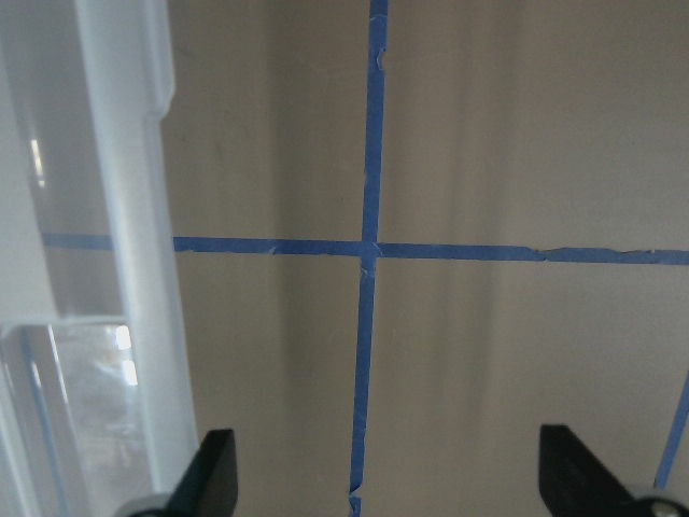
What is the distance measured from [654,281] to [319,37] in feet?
0.874

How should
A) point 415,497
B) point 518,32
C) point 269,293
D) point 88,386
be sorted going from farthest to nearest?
point 415,497 → point 88,386 → point 269,293 → point 518,32

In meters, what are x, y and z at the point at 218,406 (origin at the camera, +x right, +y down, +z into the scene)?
(-0.094, 0.107, 0.364)

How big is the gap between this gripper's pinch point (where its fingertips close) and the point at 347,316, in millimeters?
181

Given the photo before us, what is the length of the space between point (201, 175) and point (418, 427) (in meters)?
0.236

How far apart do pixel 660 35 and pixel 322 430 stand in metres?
0.334

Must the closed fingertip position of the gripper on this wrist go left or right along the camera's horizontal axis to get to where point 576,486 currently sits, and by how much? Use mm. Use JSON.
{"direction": "right", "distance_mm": 44}

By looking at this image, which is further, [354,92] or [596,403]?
[596,403]

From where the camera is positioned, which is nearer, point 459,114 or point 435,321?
point 459,114

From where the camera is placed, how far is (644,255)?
1.074 ft

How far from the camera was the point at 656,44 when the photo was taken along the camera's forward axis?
283 millimetres

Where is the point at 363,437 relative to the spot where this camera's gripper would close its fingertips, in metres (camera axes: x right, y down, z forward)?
(0.001, 0.077, 0.215)

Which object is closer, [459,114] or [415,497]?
[459,114]

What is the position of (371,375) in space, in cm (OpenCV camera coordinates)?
(1.8, 8.3, 35.6)

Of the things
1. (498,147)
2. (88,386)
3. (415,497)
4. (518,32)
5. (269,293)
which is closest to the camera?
(518,32)

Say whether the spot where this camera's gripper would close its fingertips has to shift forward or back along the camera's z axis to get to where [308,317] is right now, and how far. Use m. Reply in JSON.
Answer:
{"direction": "forward", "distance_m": 0.180}

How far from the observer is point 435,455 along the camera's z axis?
1.251 ft

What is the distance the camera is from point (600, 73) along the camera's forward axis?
289mm

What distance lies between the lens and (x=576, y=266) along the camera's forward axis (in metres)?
0.330

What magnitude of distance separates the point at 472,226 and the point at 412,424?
0.156 metres

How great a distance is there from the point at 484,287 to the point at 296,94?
0.172m

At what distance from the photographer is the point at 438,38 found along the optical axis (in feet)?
0.923

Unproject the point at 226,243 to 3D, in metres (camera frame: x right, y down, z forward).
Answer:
(-0.077, -0.009, 0.321)

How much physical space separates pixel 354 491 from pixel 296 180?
0.816 feet

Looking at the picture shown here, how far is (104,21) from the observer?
0.275 m

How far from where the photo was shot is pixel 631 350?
1.154 ft

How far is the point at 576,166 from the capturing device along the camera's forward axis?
30.7cm
